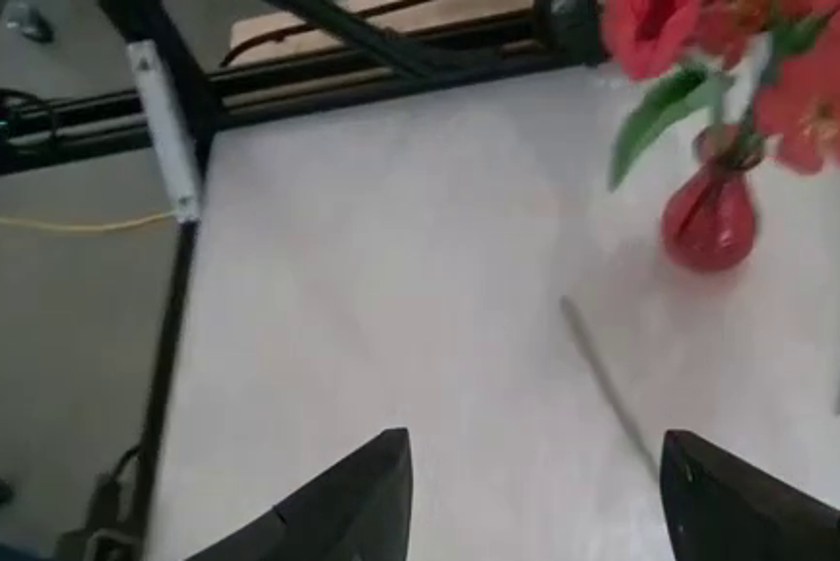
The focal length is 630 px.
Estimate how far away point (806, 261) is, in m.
0.464
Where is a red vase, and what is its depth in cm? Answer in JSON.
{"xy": [709, 231], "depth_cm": 43.6}
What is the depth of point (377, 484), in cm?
8.1
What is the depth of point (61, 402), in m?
1.516
